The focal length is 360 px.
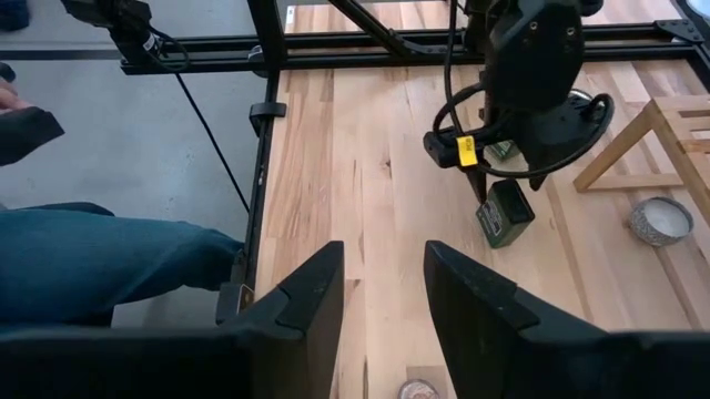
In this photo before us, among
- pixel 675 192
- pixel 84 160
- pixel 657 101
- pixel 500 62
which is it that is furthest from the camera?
pixel 84 160

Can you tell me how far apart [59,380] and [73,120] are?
196.7cm

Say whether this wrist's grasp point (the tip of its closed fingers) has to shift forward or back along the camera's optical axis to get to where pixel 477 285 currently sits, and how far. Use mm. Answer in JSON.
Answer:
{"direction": "back", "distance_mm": 33}

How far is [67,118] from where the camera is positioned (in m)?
1.57

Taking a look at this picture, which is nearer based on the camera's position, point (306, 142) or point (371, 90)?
point (306, 142)

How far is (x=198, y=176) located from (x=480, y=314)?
4.844 feet

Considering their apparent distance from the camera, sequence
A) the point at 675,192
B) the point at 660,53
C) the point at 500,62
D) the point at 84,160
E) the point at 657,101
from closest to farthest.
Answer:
the point at 500,62 < the point at 657,101 < the point at 675,192 < the point at 660,53 < the point at 84,160

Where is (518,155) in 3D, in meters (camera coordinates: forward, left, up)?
(0.542, -0.250, 0.065)

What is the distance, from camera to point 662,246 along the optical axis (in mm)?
469

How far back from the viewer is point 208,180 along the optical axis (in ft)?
4.58

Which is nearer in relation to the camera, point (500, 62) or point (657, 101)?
point (500, 62)

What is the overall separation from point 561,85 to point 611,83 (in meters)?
0.46

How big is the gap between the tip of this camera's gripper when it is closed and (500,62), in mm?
213

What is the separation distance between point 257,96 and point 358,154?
3.892ft

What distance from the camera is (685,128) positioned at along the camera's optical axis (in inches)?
13.92

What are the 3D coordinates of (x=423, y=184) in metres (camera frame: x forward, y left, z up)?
(0.525, -0.103, 0.021)

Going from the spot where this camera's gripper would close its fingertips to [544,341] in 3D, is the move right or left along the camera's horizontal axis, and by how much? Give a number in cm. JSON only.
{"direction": "right", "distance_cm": 1.9}

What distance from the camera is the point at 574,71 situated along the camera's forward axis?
25.5 centimetres

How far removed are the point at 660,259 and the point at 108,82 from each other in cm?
204.7

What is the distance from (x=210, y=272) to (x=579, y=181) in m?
0.73

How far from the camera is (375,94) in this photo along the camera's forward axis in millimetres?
610

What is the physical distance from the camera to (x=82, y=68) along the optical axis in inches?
67.65

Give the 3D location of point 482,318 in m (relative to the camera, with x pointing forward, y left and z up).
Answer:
(0.073, -0.026, -0.024)

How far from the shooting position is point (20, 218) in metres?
0.64

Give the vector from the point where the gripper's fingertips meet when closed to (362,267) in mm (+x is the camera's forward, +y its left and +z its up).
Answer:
(359, -3, -70)

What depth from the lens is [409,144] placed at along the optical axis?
1.837ft
